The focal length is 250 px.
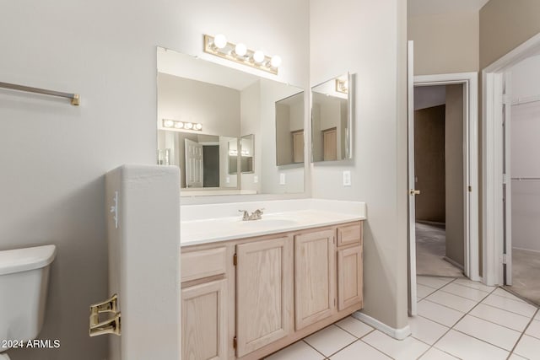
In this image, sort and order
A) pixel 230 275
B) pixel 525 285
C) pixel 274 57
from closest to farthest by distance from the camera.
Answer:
pixel 230 275 → pixel 274 57 → pixel 525 285

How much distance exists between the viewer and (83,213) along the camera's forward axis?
1.36 m

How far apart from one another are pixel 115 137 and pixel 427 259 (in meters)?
3.79

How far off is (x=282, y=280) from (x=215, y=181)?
0.84 m

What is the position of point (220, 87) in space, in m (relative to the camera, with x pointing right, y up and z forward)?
(-0.37, 0.70, 1.90)

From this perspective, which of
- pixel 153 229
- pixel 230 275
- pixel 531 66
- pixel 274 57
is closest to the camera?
pixel 153 229

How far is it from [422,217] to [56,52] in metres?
6.94

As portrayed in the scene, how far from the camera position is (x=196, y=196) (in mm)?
1807

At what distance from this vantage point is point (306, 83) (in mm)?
2395

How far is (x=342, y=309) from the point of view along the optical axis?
1.82m

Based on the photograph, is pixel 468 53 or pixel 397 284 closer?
pixel 397 284

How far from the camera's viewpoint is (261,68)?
2074 millimetres

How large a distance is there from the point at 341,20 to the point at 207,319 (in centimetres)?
238

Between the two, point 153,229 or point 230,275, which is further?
point 230,275

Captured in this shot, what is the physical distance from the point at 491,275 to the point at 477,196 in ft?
2.65

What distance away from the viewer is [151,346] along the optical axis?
0.75m

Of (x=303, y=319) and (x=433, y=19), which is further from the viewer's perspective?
(x=433, y=19)

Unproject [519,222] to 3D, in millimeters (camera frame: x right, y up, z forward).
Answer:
(3530, -597, 3596)

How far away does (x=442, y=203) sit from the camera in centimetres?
578

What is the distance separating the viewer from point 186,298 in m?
1.19

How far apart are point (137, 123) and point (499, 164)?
3.28 metres

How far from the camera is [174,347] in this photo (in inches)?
31.2

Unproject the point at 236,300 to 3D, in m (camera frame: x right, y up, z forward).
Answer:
(-0.18, -0.64, 1.34)
